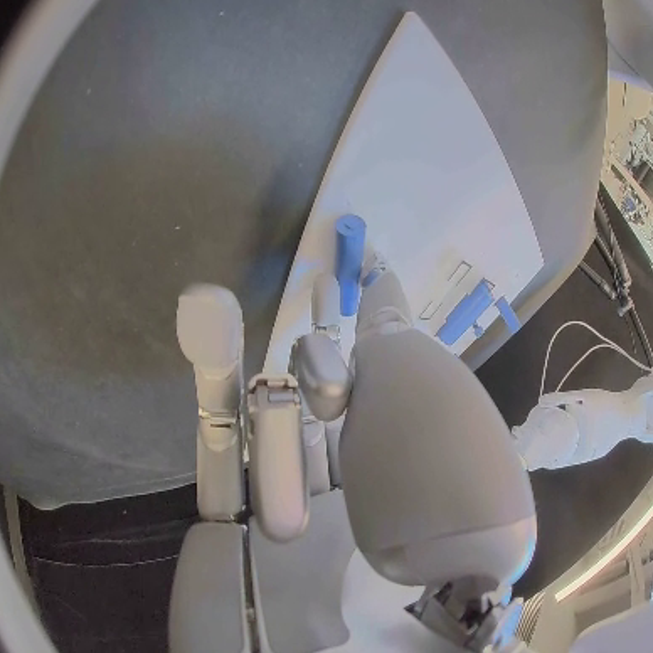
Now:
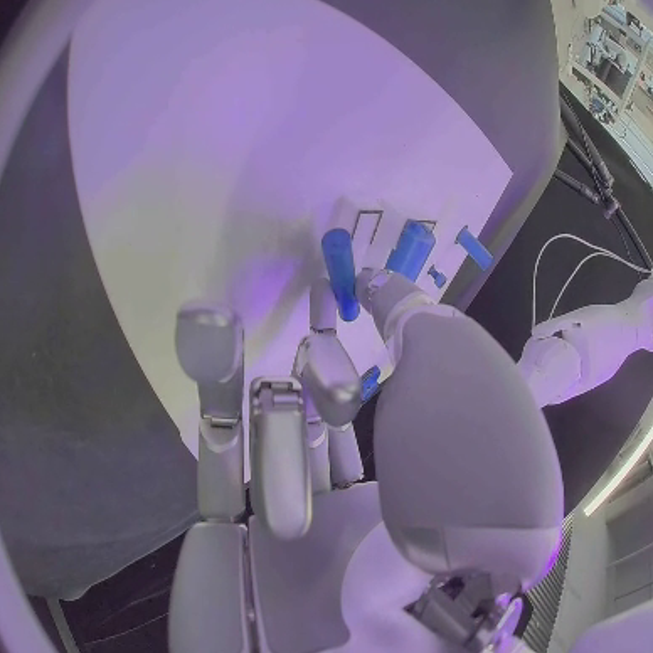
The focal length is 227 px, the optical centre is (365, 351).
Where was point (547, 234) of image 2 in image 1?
[564, 319]
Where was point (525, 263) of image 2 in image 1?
[542, 338]
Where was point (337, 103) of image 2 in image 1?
[471, 187]
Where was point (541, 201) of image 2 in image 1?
[564, 285]
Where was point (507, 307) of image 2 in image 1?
[518, 374]
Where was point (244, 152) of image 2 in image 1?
[420, 193]
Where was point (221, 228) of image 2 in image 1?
[385, 232]
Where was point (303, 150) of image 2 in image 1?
[445, 207]
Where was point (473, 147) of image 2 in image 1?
[528, 233]
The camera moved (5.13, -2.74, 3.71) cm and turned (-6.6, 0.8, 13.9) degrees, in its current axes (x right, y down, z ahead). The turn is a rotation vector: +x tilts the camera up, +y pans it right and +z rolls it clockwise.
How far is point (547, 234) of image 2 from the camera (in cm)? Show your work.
Match in image 1: (564, 319)
Lens distortion: too large to triangulate
Depth by eye ≈ 52.1 cm
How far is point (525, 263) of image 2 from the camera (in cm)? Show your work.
Match in image 1: (542, 338)
Lens distortion: too large to triangulate
Depth by eye ≈ 58.4 cm
